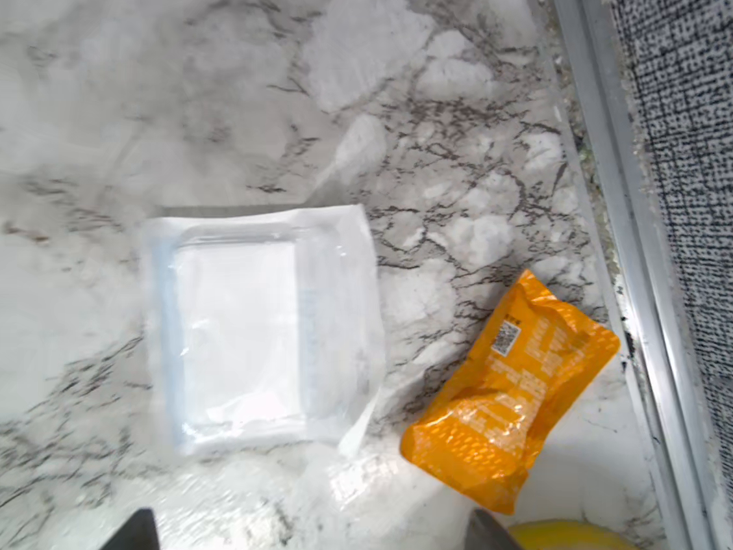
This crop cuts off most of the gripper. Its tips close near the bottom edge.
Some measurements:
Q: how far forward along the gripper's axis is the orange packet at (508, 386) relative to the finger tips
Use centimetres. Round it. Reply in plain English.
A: Looks like 9 cm.
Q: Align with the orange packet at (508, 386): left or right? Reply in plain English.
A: Should be right.
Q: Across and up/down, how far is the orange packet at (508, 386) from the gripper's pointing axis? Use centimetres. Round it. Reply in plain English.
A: It's 8 cm to the right and 3 cm down.
